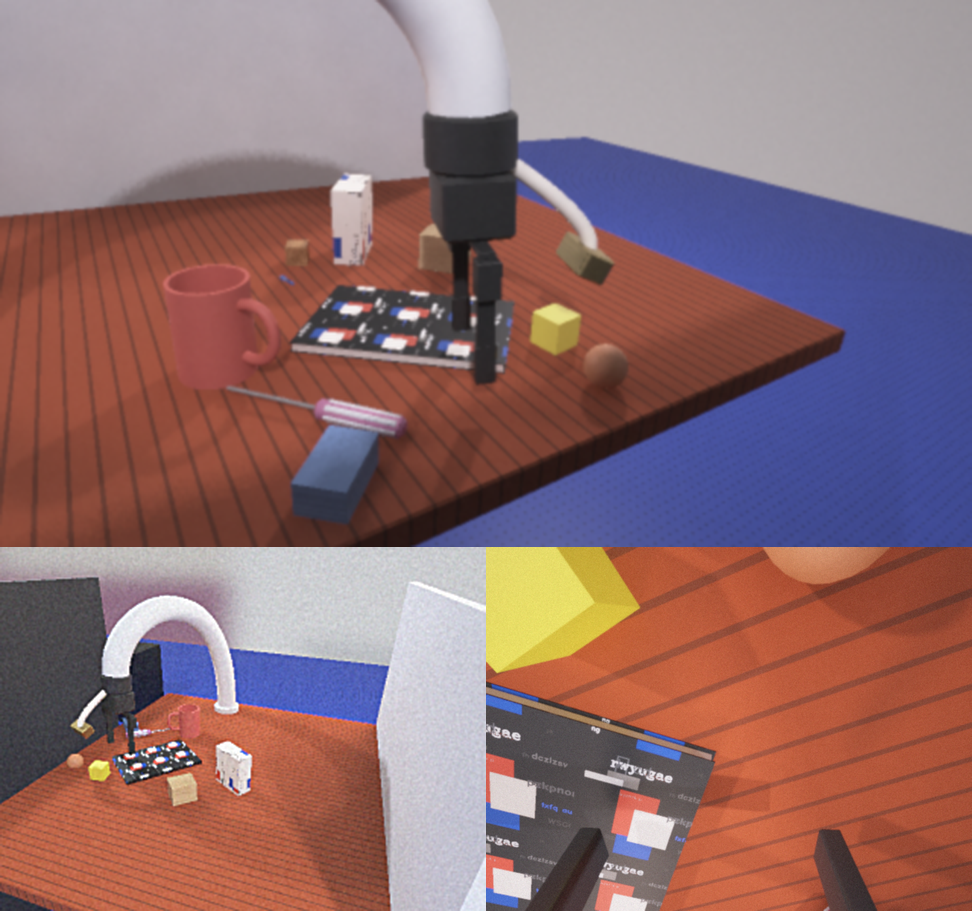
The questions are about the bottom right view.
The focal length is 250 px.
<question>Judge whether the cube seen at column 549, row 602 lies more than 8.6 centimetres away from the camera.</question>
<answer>no</answer>
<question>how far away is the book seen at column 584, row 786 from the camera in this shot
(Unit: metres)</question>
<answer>around 0.11 metres</answer>
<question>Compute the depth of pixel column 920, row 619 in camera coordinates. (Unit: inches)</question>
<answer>around 4 inches</answer>
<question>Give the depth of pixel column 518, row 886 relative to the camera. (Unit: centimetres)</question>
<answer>around 14 centimetres</answer>
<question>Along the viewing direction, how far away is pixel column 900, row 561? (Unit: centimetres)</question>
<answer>around 9 centimetres</answer>
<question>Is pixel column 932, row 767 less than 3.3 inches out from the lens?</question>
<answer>no</answer>
